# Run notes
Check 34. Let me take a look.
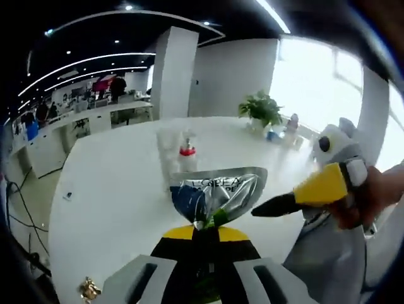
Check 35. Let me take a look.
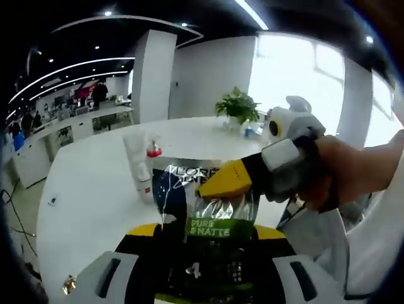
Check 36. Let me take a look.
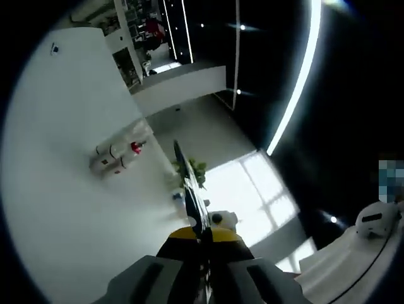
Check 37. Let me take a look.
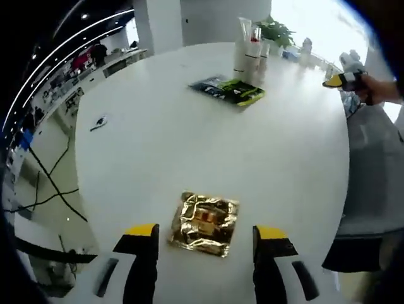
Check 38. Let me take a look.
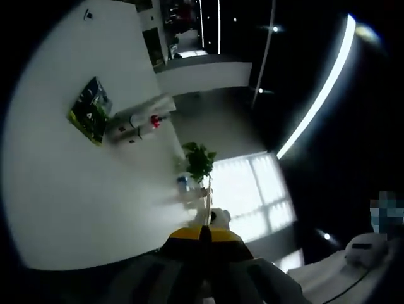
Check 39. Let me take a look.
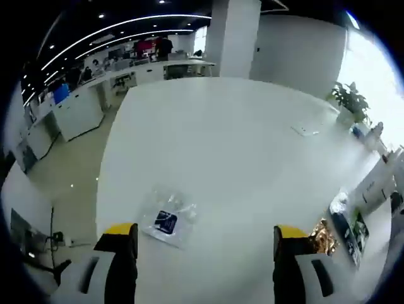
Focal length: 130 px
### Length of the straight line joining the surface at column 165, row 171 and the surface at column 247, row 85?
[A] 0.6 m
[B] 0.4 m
[A] 0.6 m

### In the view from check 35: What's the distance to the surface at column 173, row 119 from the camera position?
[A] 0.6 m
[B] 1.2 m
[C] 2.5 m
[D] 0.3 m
[B] 1.2 m

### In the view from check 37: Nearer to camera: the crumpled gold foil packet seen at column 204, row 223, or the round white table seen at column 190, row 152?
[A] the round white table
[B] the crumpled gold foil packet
[B] the crumpled gold foil packet

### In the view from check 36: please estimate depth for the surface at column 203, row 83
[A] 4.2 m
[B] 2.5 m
[B] 2.5 m

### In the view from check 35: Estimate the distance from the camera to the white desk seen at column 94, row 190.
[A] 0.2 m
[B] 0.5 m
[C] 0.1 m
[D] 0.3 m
[D] 0.3 m

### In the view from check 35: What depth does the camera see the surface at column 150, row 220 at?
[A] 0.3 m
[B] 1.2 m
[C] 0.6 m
[A] 0.3 m

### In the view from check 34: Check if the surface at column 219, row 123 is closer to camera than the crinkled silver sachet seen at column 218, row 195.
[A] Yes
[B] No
[B] No

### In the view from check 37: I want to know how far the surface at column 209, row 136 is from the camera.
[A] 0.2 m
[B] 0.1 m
[A] 0.2 m

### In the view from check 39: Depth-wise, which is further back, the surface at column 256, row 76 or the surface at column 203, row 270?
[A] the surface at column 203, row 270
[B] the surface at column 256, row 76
[B] the surface at column 256, row 76

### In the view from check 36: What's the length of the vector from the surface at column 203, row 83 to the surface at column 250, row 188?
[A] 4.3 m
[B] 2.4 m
[B] 2.4 m

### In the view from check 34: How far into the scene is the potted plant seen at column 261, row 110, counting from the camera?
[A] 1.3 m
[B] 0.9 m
[B] 0.9 m

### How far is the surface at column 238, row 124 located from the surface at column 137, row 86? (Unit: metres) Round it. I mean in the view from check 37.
0.4 m

